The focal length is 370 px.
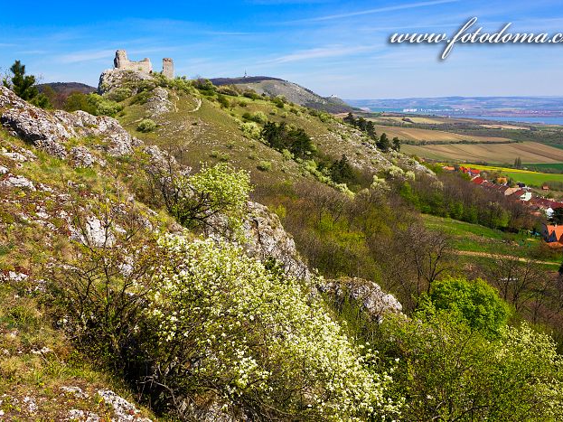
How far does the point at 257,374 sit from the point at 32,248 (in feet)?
37.1

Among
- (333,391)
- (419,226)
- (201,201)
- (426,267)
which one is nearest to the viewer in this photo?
(333,391)

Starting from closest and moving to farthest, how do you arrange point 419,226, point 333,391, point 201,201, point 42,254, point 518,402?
point 333,391
point 42,254
point 518,402
point 201,201
point 419,226

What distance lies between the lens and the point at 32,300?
45.6 ft

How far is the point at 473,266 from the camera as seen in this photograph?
70.7 metres

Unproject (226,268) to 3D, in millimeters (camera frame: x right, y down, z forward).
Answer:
(-2032, 2136, 13648)

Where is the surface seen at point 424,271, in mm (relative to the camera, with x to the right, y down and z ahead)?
(20337, 8626, 52546)

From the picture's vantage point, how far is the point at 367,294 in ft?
110

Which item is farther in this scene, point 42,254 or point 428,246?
point 428,246

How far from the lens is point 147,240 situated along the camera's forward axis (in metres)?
20.1

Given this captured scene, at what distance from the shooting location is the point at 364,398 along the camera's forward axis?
43.4ft

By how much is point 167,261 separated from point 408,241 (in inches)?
1915

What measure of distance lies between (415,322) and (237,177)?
17403mm

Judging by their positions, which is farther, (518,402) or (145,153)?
(145,153)

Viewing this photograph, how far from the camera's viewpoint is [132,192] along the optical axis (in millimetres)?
27324

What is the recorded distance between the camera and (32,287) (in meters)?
14.4

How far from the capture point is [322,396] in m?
13.5

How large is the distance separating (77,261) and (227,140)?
60.7 m

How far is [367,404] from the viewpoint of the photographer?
1339 cm

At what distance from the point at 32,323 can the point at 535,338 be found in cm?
3610

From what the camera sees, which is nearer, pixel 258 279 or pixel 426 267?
pixel 258 279

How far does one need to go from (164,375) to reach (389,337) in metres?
19.2

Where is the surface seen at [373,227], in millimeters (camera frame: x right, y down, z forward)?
(15293, 2704, 61222)
